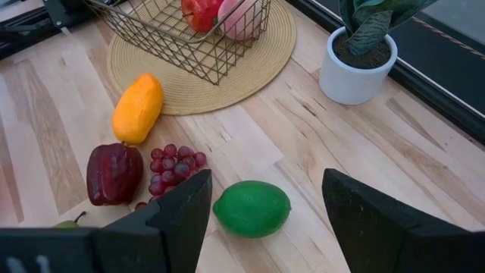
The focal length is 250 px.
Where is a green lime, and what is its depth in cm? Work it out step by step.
Location: (251, 207)
Edges: (226, 189), (278, 228)
Size in the image = √((278 - 226)² + (228 - 189)²) = 65 px
True size ≈ 7.3 cm
Distance = focal length × true size / size in the image = 250 × 7.3 / 65 = 28.1 cm
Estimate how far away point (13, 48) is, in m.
0.518
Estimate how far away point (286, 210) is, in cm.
27.8
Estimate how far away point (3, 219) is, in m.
0.350
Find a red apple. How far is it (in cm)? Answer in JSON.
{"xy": [201, 14], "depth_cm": 43.6}
